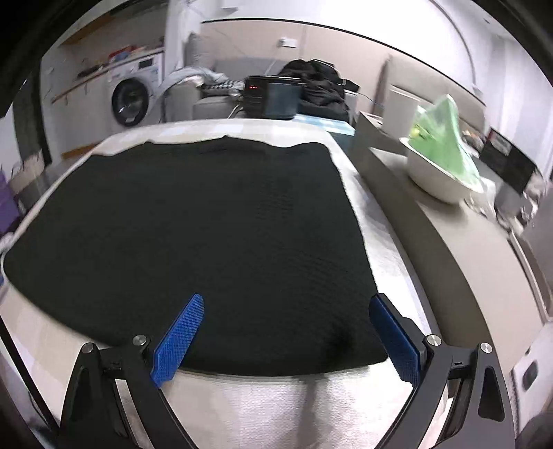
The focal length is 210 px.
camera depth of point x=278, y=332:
13.4 cm
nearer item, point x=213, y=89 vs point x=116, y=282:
Point x=116, y=282
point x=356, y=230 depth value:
21.3 cm
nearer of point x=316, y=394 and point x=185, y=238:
Point x=316, y=394
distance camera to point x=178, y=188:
24.1 cm
